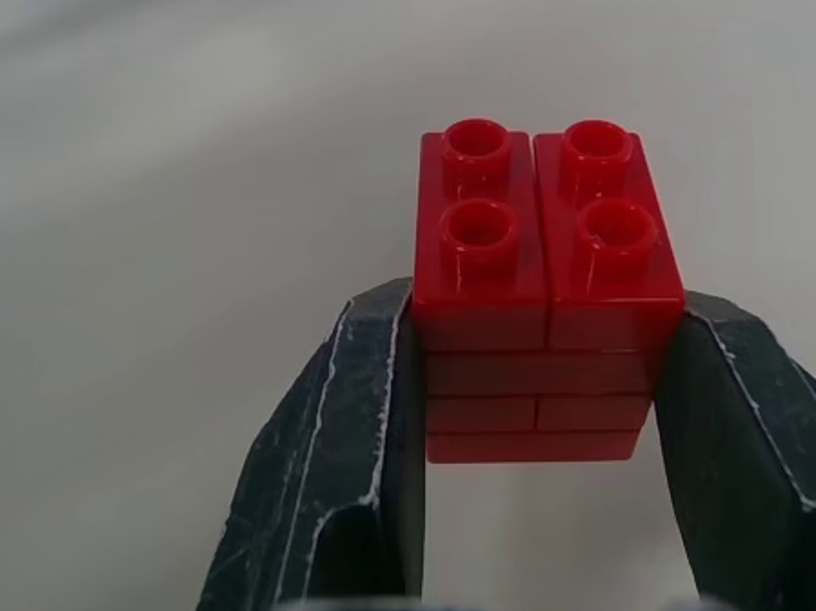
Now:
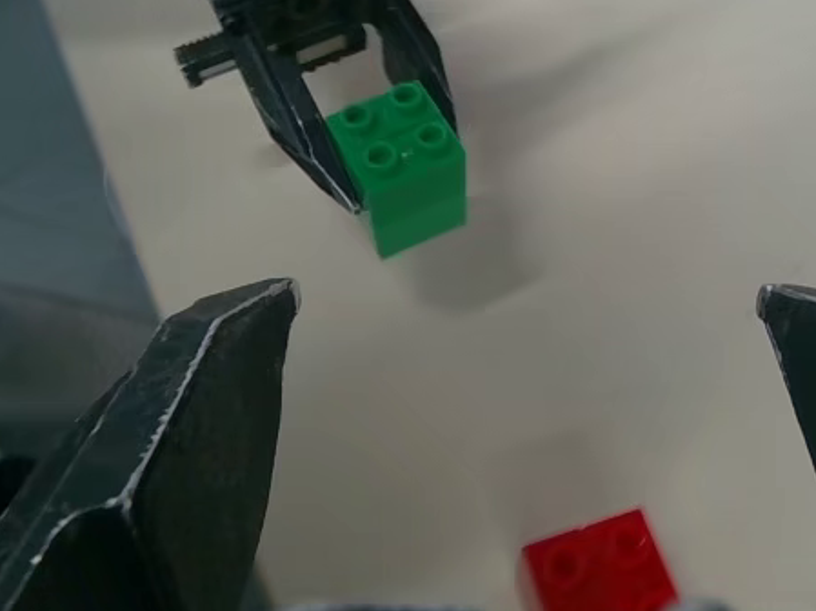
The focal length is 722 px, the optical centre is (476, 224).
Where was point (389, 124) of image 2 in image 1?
moved
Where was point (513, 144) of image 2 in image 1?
[229, 6]
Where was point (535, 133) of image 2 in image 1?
out of view
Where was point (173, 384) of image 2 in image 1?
on the gripper
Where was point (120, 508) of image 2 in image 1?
on the gripper
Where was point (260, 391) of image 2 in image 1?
on the gripper
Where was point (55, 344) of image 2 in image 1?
out of view
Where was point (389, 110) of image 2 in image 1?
moved
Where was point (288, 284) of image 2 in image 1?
on the gripper
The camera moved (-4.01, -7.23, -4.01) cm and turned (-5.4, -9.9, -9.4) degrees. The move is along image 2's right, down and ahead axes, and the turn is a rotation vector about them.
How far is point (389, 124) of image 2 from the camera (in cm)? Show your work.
Same point in image 1: it moved, so can't triangulate
Estimated depth ≈ 21.2 cm
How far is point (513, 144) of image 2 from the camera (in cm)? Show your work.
Same point in image 1: (229, 6)
Lens distortion: small
Corrected for the turn = (229, 6) rotated by (5.4, 9.9, 9.4) degrees = (399, -88)
Shift in y = -88 - 144 = -232 px
Pixels from centre = -88 - 224 = -312 px
Depth = (focal length × move down - pixels from centre × move ahead) / shift = (722 × (-7.23) - (-312) × (-4.01)) / (-232) = (-5220.06 - 1251.12) / (-232) = -6471.18 / (-232) = 27.9 cm
